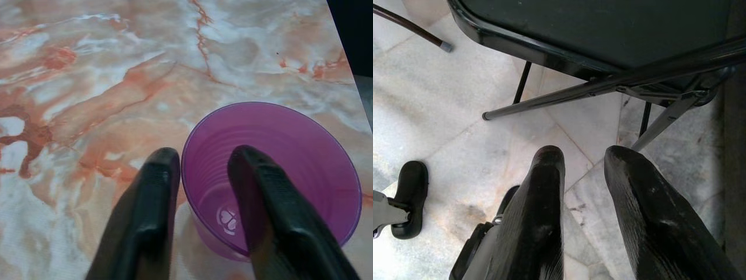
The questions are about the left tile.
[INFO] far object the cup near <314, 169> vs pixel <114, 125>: pixel <114, 125>
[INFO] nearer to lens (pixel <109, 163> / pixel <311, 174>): pixel <311, 174>
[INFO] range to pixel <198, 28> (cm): 32.4
